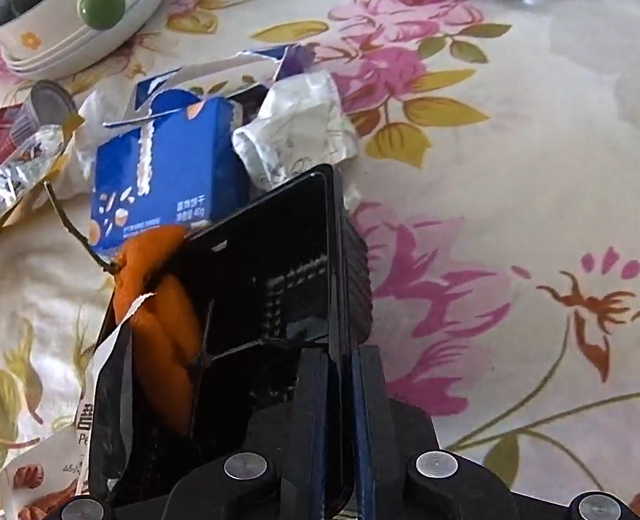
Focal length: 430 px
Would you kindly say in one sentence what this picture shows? The picture shows a gripper at a black plastic tray on a floral tablecloth, with an orange item, a blue box and crumpled packaging nearby.
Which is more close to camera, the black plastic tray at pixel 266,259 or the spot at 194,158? The black plastic tray at pixel 266,259.
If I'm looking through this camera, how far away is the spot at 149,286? ~17.0 centimetres.
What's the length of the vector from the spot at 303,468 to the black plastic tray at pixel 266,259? ~9.2 centimetres.
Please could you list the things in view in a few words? Black tray, orange item, blue box, crumpled wrappers, white dishware, floral tablecloth, gripper
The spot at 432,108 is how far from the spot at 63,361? ~22.7 centimetres.
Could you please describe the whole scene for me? A dark gripper reaches over a table covered with a cloth printed with pink flowers and green and yellow leaves. Its jaws are at the edge of a black plastic tray, which has a wrinkled orange item with a thin stem hanging over its left side. Behind the tray are a blue box and crumpled wrappers, with white dishware in the upper left corner.
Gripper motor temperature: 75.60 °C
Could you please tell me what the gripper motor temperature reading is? The gripper motor temperature is 75.60 °C.
